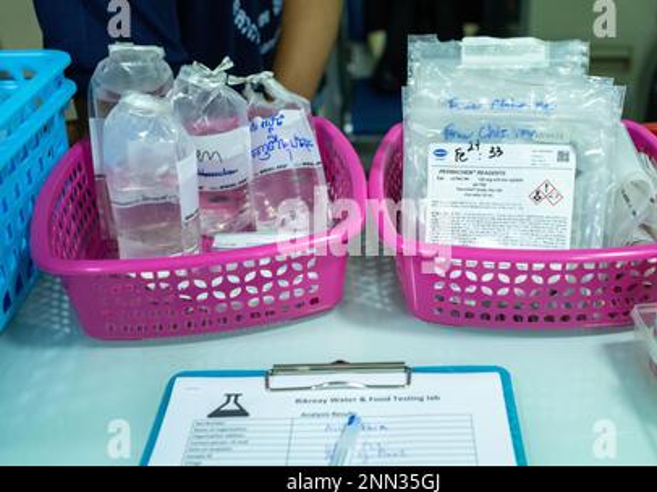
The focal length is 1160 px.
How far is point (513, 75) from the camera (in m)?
0.824
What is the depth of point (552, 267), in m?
0.772
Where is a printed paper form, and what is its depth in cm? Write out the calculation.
Location: (322, 419)
Edges: (161, 429), (507, 423)
Span in pixels = sqrt((507 - 161)^2 + (429 - 423)^2) = 346 px
Physical span: about 21.9 cm
Distance = focal length * physical span / span in pixels = 1160 * 21.9 / 346 = 73.4 cm
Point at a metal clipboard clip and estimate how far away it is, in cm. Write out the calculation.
Location: (335, 373)
Edges: (266, 377), (411, 374)
Span in pixels = sqrt((411 - 266)^2 + (377 - 374)^2) = 145 px
Physical span: about 9.6 cm
Distance = focal length * physical span / span in pixels = 1160 * 9.6 / 145 = 76.8 cm
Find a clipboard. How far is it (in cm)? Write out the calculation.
Location: (351, 389)
Edges: (161, 405), (517, 408)
Span in pixels = sqrt((517 - 161)^2 + (408 - 405)^2) = 356 px
Physical span: about 23.3 cm
Distance = focal length * physical span / span in pixels = 1160 * 23.3 / 356 = 75.9 cm
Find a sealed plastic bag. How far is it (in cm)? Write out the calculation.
Location: (217, 146)
Edges: (203, 65), (233, 232)
Span in pixels = sqrt((233 - 203)^2 + (232 - 65)^2) = 170 px
Physical span: about 12.3 cm
Distance = focal length * physical span / span in pixels = 1160 * 12.3 / 170 = 83.9 cm
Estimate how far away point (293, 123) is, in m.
0.851
